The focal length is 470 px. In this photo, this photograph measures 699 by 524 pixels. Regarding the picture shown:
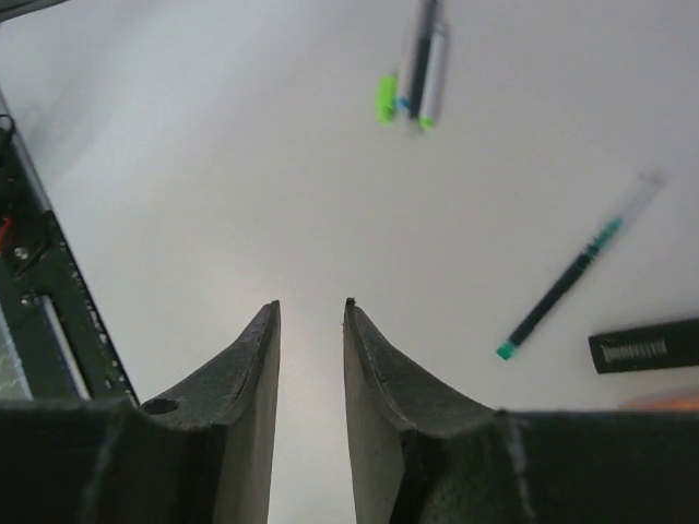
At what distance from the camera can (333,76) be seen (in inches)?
15.84

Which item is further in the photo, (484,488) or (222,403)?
(222,403)

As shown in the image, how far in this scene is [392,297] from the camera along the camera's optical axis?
1.179 ft

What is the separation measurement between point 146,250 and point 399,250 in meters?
0.255

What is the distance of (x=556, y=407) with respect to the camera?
312 millimetres

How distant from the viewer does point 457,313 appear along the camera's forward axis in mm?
341

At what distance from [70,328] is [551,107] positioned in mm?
491

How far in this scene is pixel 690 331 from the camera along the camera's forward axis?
0.924ft

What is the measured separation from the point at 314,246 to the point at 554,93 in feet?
0.683

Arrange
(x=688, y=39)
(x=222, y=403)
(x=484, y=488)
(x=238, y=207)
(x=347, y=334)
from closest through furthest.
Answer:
1. (x=484, y=488)
2. (x=222, y=403)
3. (x=347, y=334)
4. (x=688, y=39)
5. (x=238, y=207)

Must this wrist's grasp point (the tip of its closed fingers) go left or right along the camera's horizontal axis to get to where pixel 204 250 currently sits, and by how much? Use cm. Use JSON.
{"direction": "left", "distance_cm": 12.2}

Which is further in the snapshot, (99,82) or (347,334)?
(99,82)

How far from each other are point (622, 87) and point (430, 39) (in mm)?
139

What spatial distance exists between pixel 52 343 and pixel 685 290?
553 millimetres

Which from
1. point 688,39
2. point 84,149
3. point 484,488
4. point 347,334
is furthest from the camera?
point 84,149

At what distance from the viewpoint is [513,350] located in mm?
324

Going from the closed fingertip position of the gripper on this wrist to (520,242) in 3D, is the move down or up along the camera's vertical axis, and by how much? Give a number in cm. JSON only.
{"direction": "up", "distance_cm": 3.0}

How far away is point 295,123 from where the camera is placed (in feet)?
1.346

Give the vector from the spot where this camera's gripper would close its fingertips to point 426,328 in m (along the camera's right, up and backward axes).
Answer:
(0.067, -0.031, -0.199)

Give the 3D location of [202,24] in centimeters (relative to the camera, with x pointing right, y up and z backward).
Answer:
(-14.9, 24.1, -46.5)

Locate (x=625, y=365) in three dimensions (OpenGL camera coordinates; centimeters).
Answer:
(16.4, -6.2, -29.2)

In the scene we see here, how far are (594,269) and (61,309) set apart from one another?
0.500 metres

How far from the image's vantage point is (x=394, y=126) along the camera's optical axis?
37.6cm

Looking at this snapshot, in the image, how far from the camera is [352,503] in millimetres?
350

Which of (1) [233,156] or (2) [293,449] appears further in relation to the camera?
(1) [233,156]

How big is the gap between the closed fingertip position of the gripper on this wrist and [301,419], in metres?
0.250

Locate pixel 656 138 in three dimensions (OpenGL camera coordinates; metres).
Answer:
(0.195, 0.079, -0.312)
